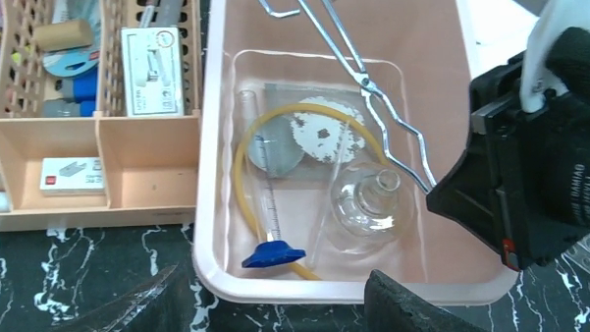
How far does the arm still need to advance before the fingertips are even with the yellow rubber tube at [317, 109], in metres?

0.292 metres forward.

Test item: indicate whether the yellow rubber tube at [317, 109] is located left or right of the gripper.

Right, as far as I can tell.

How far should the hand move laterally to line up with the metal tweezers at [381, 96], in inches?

4.3 inches right, more or less.

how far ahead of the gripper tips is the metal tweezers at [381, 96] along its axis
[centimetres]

About 31.6 centimetres along the axis.

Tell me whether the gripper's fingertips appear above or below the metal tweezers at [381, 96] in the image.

The gripper's fingertips appear below the metal tweezers at [381, 96] in the image.

